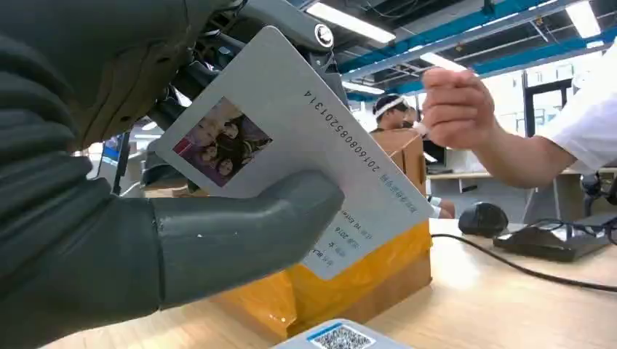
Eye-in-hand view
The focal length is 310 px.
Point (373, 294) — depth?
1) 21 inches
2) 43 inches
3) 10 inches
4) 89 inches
3)
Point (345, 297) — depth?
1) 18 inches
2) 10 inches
2)
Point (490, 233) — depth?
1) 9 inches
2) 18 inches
2)
